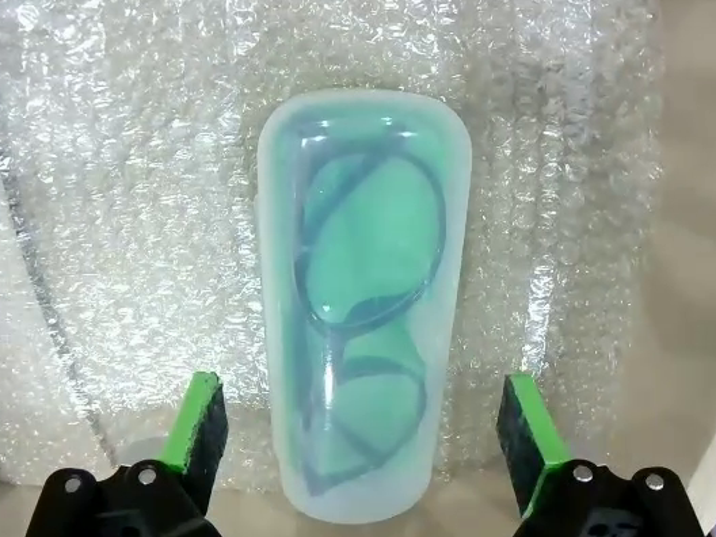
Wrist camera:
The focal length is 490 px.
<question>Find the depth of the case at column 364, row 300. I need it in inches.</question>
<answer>I'd estimate 5.9 in.</answer>
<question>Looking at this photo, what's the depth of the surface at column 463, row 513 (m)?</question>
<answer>Depth: 0.195 m.</answer>
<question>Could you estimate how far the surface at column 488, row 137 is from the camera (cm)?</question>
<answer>Around 15.0 cm.</answer>
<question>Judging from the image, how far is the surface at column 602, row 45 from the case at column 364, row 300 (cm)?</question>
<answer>It comes to 11.0 cm.</answer>
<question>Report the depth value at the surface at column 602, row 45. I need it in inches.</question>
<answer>Roughly 5.0 in from the viewpoint.</answer>
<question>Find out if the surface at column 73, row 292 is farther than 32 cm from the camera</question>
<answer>no</answer>
